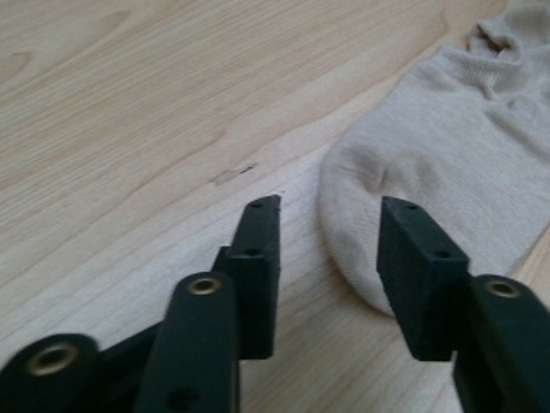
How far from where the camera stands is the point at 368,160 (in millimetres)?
141

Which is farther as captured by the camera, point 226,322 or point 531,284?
point 531,284

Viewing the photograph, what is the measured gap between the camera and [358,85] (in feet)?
0.551

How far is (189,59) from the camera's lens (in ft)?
0.582

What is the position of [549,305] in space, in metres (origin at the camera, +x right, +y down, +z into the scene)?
(0.094, 0.034, 0.122)

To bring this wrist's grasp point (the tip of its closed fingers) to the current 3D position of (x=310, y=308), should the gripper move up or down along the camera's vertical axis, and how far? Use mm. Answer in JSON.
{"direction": "down", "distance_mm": 27}

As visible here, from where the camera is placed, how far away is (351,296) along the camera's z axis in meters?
0.125

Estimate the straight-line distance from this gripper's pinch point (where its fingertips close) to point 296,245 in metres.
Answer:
0.023

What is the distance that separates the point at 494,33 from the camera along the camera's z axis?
0.595 ft

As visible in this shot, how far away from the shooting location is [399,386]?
0.369 ft

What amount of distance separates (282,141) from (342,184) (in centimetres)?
3.2

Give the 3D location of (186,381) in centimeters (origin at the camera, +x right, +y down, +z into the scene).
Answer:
(-1.2, 2.3, 5.0)

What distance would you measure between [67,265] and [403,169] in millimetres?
128

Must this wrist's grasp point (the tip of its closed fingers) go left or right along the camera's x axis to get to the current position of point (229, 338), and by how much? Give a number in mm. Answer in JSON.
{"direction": "left", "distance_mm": 22}

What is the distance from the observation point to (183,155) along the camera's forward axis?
15.3 cm

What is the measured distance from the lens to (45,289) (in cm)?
12.9

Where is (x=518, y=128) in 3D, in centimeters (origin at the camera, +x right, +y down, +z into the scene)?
(10.5, -3.4, 15.5)

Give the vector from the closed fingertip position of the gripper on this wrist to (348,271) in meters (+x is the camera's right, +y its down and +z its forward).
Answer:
(0.009, 0.014, 0.013)

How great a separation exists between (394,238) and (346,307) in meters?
0.046

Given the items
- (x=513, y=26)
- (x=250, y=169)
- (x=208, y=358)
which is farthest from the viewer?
(x=513, y=26)

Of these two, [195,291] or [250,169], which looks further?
[250,169]

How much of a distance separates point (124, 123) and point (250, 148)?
5.5 cm

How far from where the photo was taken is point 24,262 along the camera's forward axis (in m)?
0.134

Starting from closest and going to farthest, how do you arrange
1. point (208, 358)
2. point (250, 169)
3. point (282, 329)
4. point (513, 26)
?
point (208, 358) < point (282, 329) < point (250, 169) < point (513, 26)

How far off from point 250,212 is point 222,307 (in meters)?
0.034

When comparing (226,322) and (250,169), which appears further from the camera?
(250,169)

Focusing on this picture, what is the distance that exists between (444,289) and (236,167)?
9.8 cm
